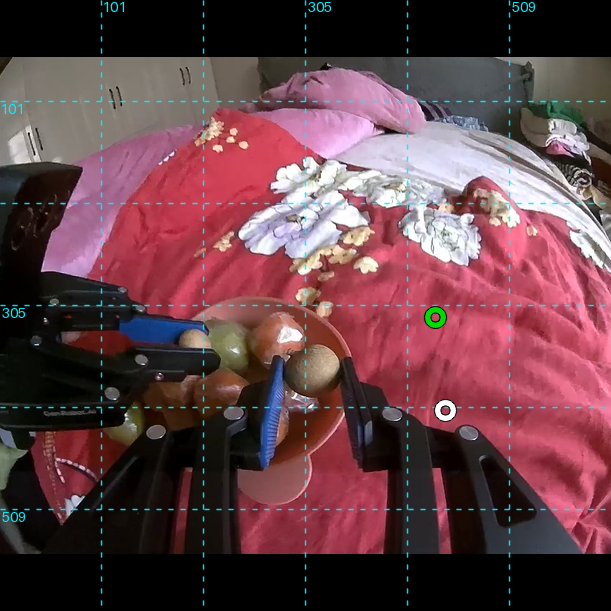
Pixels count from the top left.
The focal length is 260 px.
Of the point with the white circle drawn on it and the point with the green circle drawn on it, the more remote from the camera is the point with the green circle drawn on it.
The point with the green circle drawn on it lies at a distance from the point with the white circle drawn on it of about 0.08 metres.
